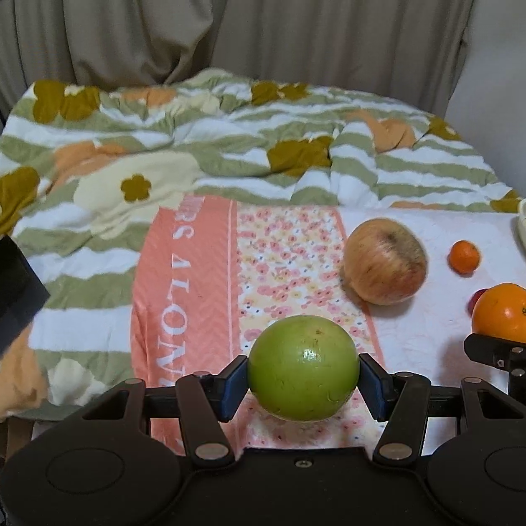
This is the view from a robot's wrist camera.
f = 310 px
1. When the orange at 505,312 is pulled away from the green fruit at 303,368, which side of the orange at 505,312 goes first, left or right?
Right
2. With the photo rotated by one half turn, is the orange at 505,312 to the right or left of the green fruit at 303,368?
Left
